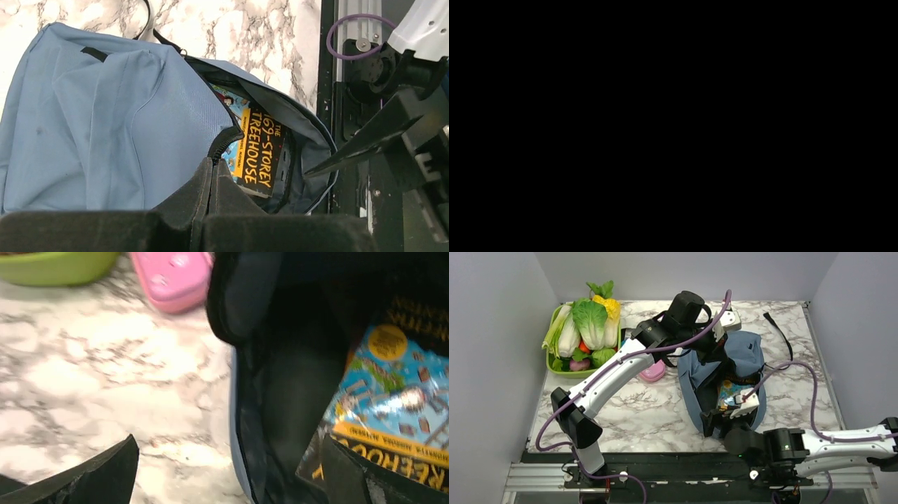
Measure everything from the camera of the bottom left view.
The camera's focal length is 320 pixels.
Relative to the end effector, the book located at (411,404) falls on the right.
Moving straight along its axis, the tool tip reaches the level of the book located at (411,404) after 0.088m.
